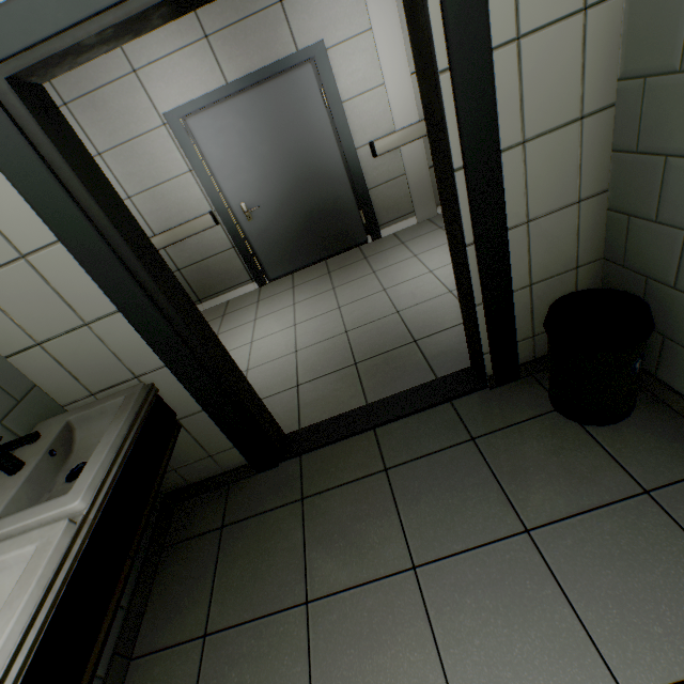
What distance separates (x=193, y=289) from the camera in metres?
4.78

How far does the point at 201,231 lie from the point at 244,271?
730 millimetres

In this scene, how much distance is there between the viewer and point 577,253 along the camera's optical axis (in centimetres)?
168

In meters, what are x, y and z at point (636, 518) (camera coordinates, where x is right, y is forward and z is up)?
(1.15, 1.34, -0.69)

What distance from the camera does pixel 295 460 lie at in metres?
2.17

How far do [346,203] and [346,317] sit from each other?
1.90 metres

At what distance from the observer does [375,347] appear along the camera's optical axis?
2.80m

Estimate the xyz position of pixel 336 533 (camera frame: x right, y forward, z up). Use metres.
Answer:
(-0.03, 1.71, -0.96)

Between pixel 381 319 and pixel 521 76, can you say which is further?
pixel 381 319

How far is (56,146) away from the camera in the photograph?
118 centimetres

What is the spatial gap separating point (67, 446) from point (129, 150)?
372 cm

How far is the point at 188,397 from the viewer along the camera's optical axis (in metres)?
1.82

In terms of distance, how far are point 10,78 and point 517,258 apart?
6.65 ft

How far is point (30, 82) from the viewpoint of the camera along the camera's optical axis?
118cm

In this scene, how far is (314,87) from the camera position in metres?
3.74

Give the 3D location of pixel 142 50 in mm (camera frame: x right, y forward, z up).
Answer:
(-1990, 3414, 2907)

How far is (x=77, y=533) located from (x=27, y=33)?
1.48 meters

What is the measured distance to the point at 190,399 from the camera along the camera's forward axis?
1826 mm

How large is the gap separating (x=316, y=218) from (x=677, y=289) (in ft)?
12.4

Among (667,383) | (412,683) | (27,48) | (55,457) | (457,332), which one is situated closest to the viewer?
(27,48)

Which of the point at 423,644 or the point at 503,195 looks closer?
the point at 423,644

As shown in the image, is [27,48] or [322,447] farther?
[322,447]

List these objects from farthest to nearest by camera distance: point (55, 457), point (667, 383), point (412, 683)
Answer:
1. point (667, 383)
2. point (55, 457)
3. point (412, 683)
